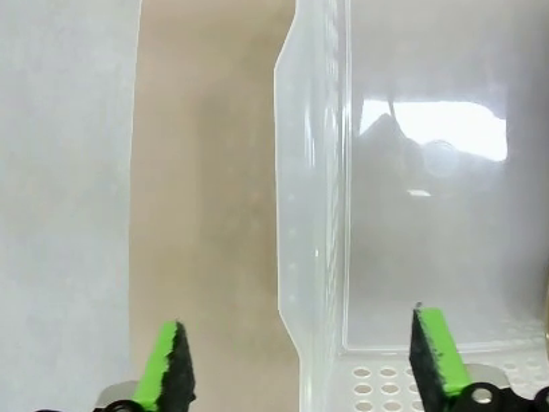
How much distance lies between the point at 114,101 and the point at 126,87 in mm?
43

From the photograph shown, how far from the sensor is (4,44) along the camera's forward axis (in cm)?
103.8

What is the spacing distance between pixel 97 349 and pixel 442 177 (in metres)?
1.206

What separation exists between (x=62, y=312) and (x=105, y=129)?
506 millimetres

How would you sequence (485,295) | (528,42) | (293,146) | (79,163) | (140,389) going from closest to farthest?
(140,389)
(293,146)
(528,42)
(485,295)
(79,163)

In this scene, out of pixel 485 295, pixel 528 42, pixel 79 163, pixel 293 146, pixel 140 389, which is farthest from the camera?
pixel 79 163

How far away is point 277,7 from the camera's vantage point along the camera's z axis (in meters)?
0.188

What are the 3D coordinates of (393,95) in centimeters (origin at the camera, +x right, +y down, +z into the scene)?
(4.9, -4.5, 19.2)

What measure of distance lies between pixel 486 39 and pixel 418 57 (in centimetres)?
3.1

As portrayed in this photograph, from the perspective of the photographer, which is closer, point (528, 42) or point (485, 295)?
point (528, 42)

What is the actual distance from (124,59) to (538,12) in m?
0.979

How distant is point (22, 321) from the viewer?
3.989ft

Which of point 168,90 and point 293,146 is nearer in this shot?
point 293,146

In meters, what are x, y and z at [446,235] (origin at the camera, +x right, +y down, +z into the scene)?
(0.075, 0.013, 0.204)

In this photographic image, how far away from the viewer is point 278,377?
0.760ft

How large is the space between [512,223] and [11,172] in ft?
3.940

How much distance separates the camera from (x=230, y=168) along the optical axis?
8.16 inches

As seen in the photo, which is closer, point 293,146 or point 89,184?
point 293,146

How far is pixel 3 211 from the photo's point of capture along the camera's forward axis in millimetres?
1141

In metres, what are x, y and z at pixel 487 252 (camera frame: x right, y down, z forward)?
(0.096, 0.022, 0.204)

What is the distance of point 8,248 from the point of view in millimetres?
1165

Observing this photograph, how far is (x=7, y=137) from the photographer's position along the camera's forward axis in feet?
3.580

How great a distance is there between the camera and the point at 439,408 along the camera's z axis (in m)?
0.102
